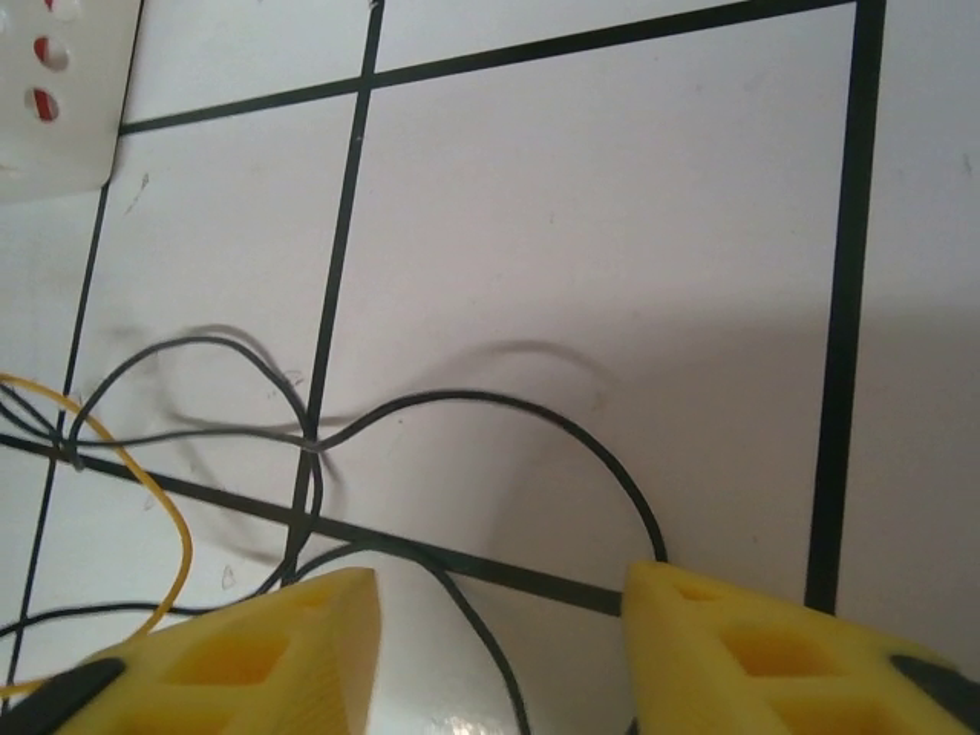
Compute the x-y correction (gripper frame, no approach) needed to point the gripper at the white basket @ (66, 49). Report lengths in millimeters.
left: 120 mm, then up: 79 mm
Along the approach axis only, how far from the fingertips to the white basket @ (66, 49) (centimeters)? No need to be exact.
approximately 12 cm
